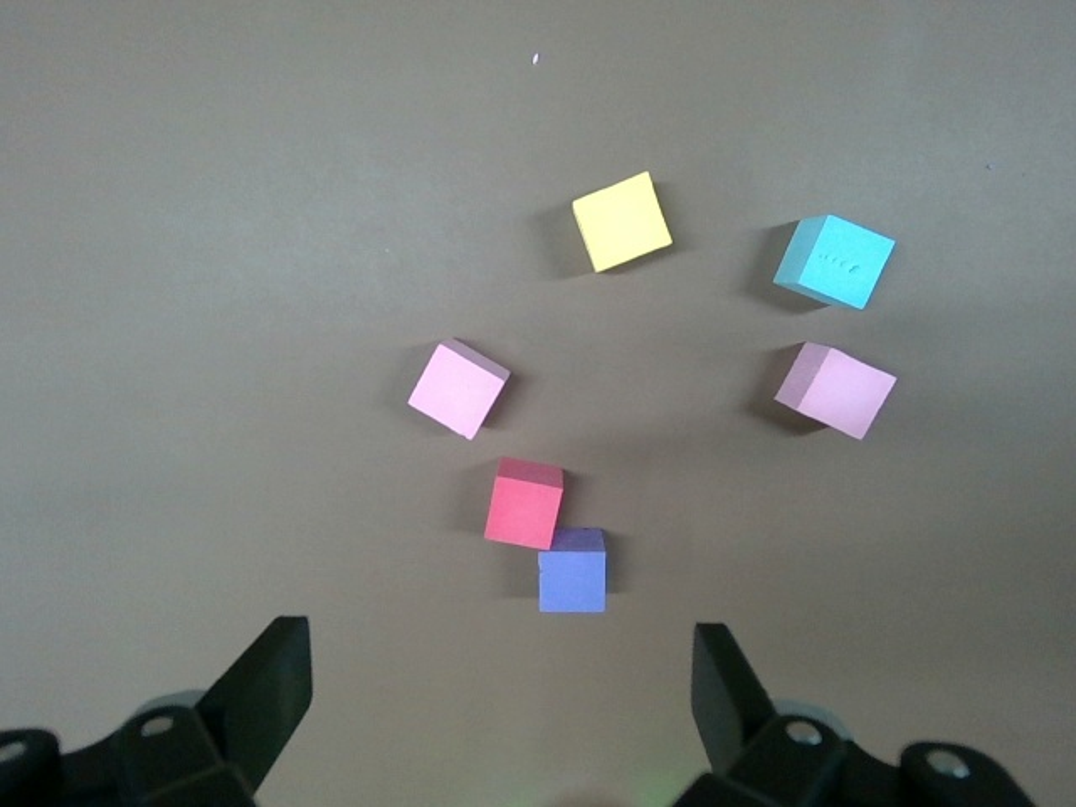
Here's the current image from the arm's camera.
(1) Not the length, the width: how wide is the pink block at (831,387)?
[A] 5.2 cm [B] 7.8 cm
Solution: B
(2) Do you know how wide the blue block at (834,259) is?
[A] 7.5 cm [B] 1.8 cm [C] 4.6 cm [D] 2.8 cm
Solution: A
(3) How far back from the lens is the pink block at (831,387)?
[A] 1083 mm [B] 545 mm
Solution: B
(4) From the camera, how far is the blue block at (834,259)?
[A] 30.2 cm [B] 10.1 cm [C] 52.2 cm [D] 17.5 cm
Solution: C
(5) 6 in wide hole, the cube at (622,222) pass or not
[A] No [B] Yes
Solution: B
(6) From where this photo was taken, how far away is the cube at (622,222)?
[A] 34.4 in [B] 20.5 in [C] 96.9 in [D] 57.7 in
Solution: B
